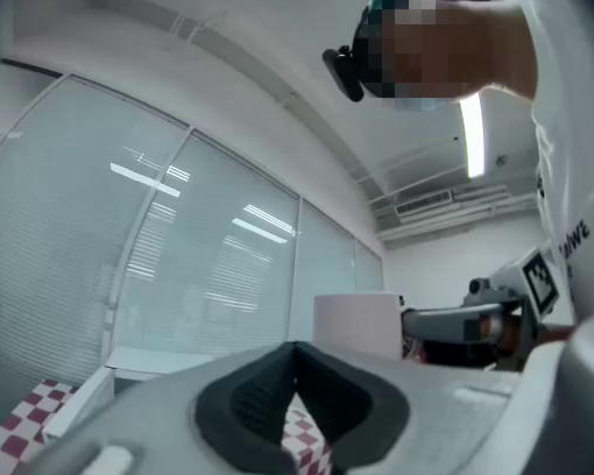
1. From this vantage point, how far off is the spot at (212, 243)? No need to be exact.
~4 feet
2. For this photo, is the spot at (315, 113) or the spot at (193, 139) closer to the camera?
the spot at (193, 139)
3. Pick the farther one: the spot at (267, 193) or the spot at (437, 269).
the spot at (437, 269)
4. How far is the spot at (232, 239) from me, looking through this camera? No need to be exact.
~4 feet
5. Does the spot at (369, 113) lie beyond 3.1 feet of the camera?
yes
